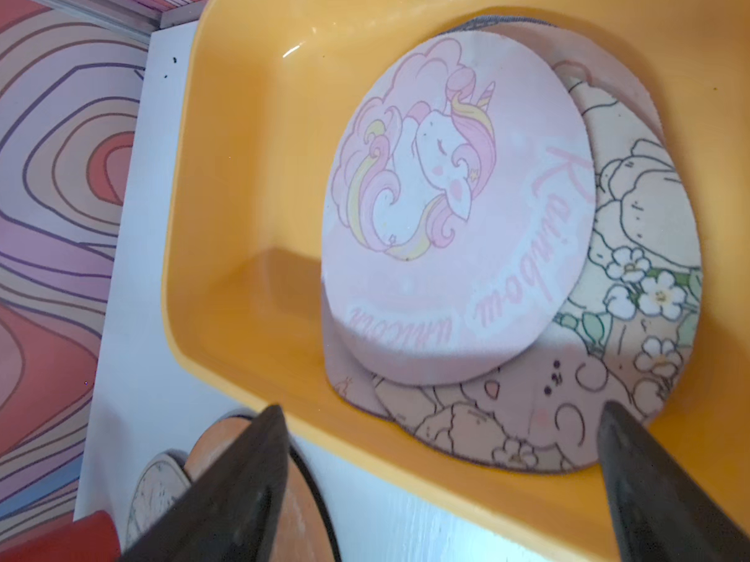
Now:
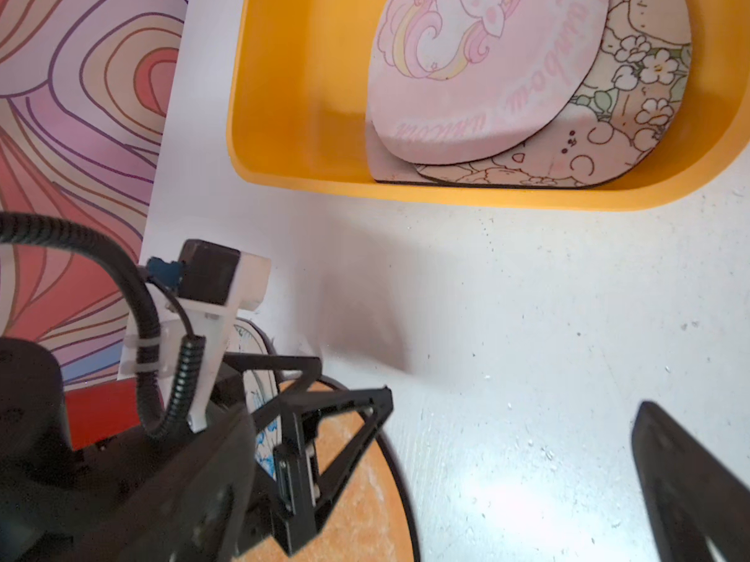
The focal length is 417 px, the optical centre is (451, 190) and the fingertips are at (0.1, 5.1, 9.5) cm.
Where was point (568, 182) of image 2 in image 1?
[552, 458]
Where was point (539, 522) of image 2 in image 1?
out of view
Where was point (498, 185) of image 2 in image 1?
[463, 458]
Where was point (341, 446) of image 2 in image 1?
out of view
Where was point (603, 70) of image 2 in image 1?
[592, 286]
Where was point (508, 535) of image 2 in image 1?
out of view
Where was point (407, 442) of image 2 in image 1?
out of view
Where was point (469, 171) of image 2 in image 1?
[432, 406]
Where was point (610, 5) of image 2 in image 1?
[597, 203]
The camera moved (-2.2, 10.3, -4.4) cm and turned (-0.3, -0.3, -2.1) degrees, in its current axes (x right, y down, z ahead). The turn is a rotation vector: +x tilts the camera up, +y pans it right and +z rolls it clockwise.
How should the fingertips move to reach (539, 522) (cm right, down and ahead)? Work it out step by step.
Same point in image 1: out of view, so can't triangulate
Estimated depth ≈ 23.7 cm
Right of the camera ≈ 5.0 cm
Down from the camera ≈ 17.6 cm
From the fingertips = (right, down, depth) − fingertips = (5.0, 17.6, 23.7) − (0.1, 5.1, 9.5) = (4.9, 12.5, 14.2) cm
If I closed now, would that point be between the fingertips? no
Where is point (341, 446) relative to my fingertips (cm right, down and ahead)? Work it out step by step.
Same point in image 1: out of view, so can't triangulate
Estimated depth ≈ 26.8 cm
Right of the camera ≈ -7.1 cm
Down from the camera ≈ 15.4 cm
From the fingertips = (right, down, depth) − fingertips = (-7.1, 15.4, 26.8) − (0.1, 5.1, 9.5) = (-7.2, 10.3, 17.3) cm
If I closed now, would that point be between the fingertips? no
